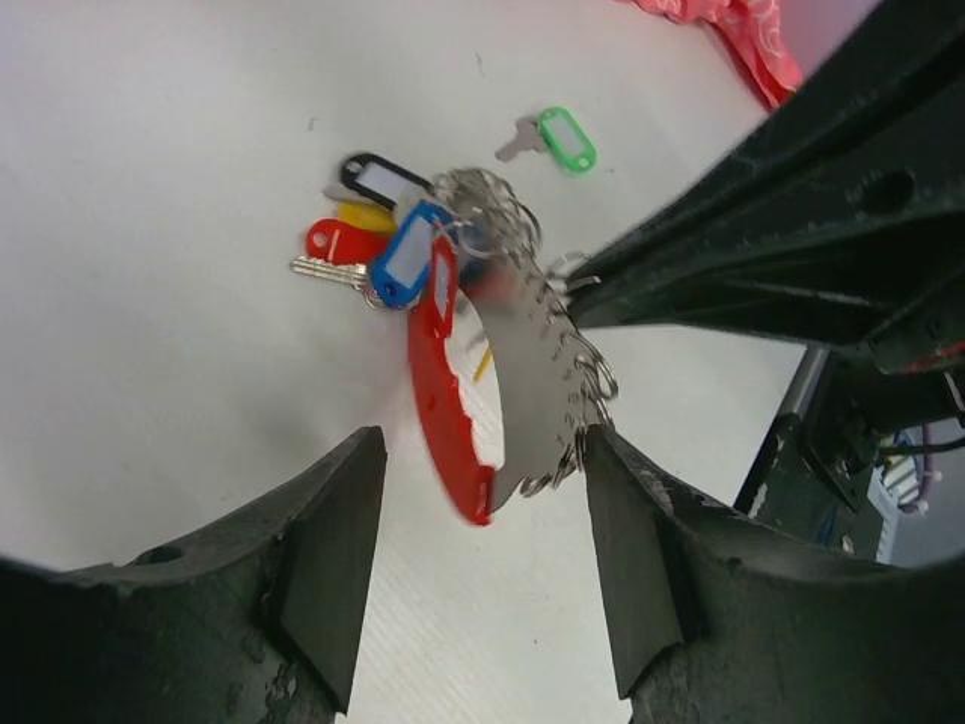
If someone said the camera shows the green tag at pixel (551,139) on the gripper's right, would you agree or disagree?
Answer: Agree.
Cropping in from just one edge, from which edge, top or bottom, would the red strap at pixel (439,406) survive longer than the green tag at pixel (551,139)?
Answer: Top.
